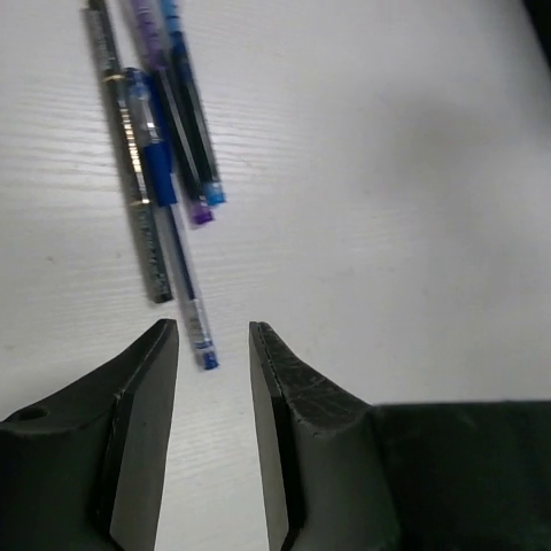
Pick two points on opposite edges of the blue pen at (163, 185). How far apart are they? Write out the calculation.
Physical size ~ 14.8 cm
Opposite edges: (132, 69), (212, 368)
Size in the image = sqrt((212 - 132)**2 + (368 - 69)**2) = 310 px
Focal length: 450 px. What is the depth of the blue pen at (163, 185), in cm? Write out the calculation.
Distance = focal length * physical size / size in the image = 450 * 14.8 / 310 = 21.5 cm
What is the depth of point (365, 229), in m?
0.28
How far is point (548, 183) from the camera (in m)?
0.38
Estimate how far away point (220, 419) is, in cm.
23.4
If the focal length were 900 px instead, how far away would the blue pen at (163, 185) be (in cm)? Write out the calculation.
Distance = focal length * physical size / size in the image = 900 * 14.8 / 310 = 43.0 cm
